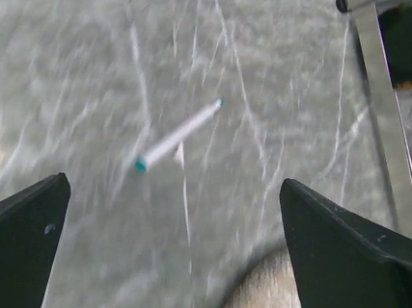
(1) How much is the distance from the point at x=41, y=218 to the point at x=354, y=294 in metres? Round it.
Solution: 0.09 m
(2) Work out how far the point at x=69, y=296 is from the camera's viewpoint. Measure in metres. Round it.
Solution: 0.31 m
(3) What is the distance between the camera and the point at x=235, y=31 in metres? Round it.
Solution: 0.39 m
